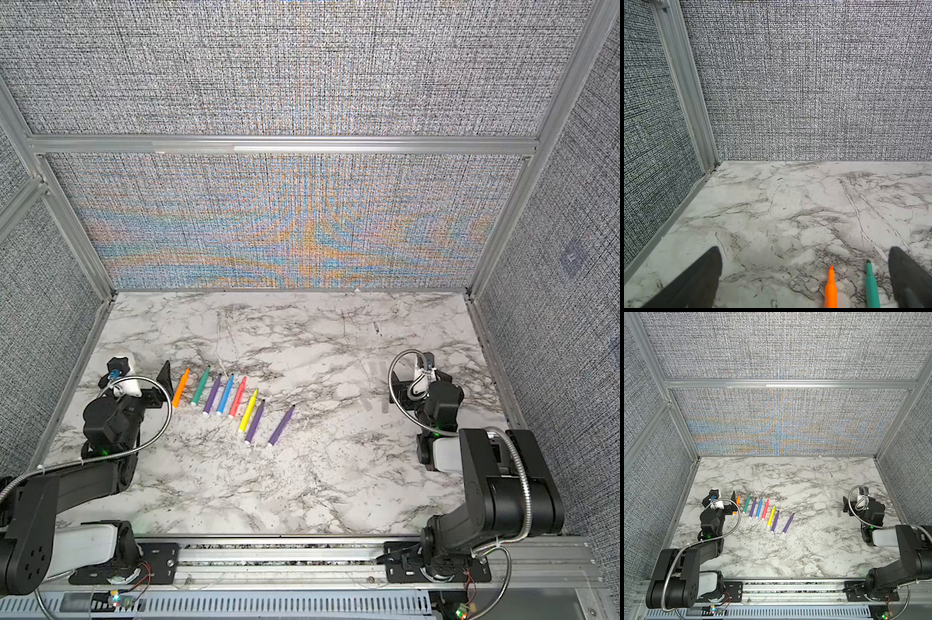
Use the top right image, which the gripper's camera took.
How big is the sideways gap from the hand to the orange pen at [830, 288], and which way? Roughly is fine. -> 0.03 meters right
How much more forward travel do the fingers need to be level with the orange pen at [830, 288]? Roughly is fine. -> 0.06 meters
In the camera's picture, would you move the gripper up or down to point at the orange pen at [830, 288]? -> Down
